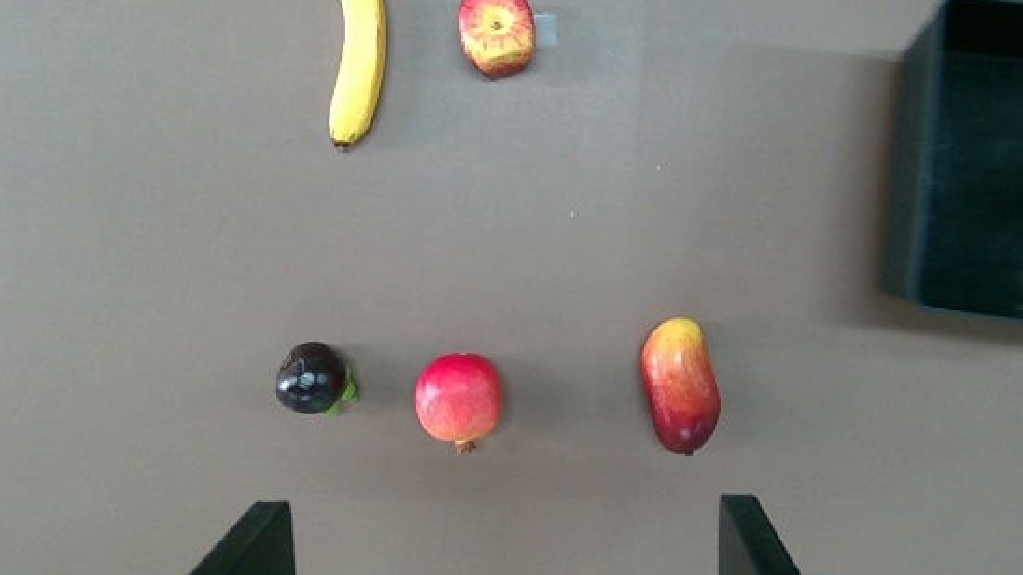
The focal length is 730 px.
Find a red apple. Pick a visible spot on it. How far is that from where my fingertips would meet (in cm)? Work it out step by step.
Where the fingertips would meet: at (511, 515), depth ≈ 16.4 cm
Red apple: at (495, 14), depth ≈ 59.4 cm
Forward = object depth - fingertip depth = 59.4 - 16.4 = 43.0 cm
Right of the fingertips ≈ -4.0 cm
Down from the fingertips ≈ -24.9 cm
Total distance = √(forward² + right² + down²) = √(43.0² + (-4.0)² + (-24.9)²) = 49.8 cm
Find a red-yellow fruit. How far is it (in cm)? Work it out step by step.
Pixel: (676, 372)
Edge pixels: (664, 324), (696, 449)
Span in pixels = √((696 - 664)² + (449 - 324)²) = 129 px
Physical span ≈ 11.2 cm
Distance from the camera = focal length × physical span / span in pixels = 730 × 11.2 / 129 = 63.4 cm
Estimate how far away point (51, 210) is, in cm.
65.5
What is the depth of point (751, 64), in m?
0.663
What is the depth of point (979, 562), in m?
0.708
